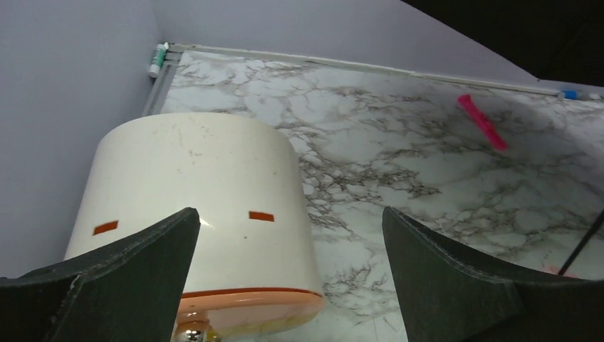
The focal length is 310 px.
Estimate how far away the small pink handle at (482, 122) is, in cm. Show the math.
Actual span ≈ 15.8 cm
Edge pixels: (462, 95), (503, 149)
Span in the image = √((503 - 462)² + (149 - 95)²) = 68 px
Distance from the camera = focal length × actual span / span in the image = 310 × 15.8 / 68 = 72.0 cm
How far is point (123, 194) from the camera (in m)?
0.236
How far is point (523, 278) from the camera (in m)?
0.064
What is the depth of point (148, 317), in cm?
10.0
